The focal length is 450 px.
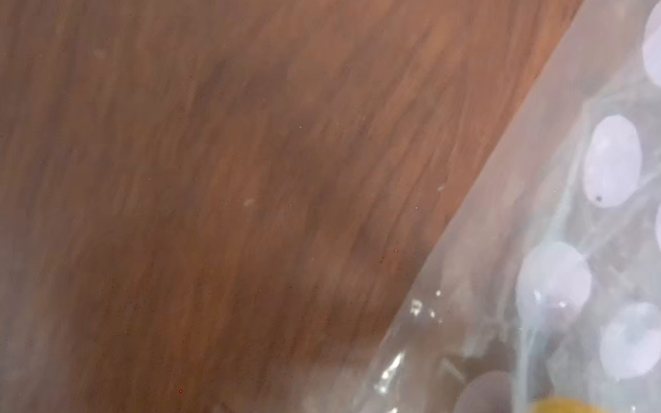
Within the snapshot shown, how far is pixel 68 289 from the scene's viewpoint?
9.0cm

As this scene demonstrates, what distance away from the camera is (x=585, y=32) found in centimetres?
11.2

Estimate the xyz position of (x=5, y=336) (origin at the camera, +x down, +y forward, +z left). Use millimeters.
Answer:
(22, 88, 57)

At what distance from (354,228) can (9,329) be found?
0.067 m

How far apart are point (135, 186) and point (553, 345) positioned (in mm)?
116

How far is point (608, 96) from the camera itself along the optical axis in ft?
0.383

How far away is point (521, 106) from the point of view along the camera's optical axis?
0.111 meters

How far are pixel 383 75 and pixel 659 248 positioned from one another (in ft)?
0.333

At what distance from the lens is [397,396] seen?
0.116 metres

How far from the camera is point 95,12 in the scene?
0.082 m

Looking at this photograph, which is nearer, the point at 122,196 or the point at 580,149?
the point at 122,196

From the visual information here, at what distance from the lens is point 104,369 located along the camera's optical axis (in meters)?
0.094

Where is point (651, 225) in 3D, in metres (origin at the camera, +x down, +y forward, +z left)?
(0.005, 0.125, -0.097)

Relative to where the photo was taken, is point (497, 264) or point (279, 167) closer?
point (279, 167)

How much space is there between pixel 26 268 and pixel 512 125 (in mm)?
108

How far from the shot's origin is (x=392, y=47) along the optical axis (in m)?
0.098

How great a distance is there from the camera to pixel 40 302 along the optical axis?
0.292 feet

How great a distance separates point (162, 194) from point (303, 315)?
0.039 meters

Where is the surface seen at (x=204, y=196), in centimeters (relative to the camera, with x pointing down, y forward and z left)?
(-0.2, 9.3, 2.4)

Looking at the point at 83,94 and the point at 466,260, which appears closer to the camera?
the point at 83,94

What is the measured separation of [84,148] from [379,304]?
0.225ft
